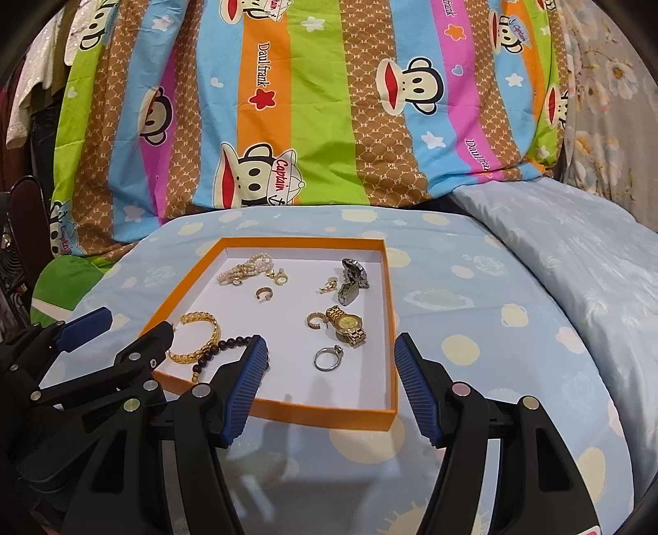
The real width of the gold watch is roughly 0.02 meters.
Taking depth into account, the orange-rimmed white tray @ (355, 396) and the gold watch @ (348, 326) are 0.06 meters apart.
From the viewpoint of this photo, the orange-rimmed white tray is 0.17 meters away.
